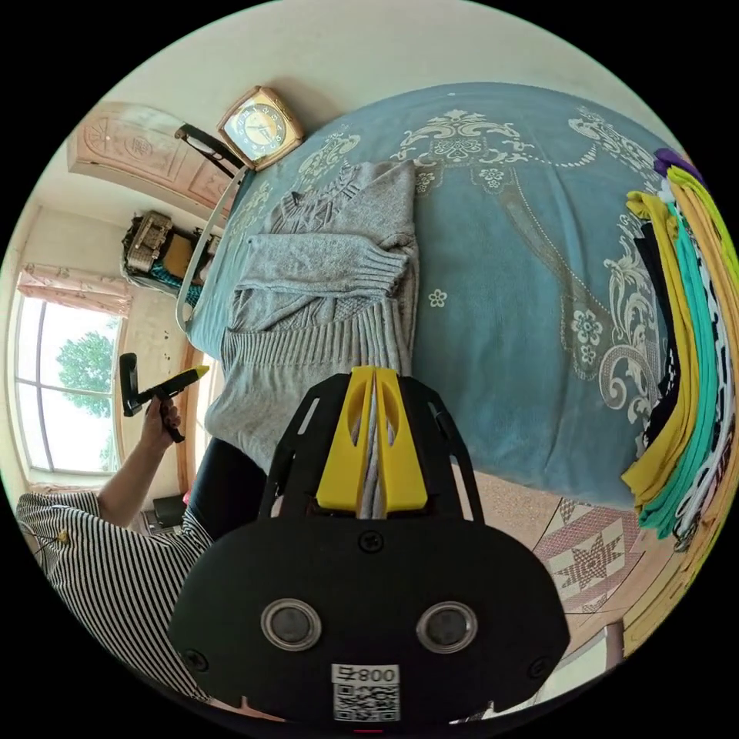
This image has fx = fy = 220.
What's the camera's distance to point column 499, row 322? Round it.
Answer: Depth: 7 inches.
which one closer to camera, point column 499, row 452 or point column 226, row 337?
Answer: Point column 499, row 452 is in front.
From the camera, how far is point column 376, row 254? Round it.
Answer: Its depth is about 9 inches.
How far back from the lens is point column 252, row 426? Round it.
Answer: Roughly 11 inches from the viewpoint.
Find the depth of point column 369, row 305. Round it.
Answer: It's about 10 inches away.
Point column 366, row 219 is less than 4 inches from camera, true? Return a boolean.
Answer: False
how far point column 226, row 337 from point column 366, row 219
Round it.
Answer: I'd say 13 inches.
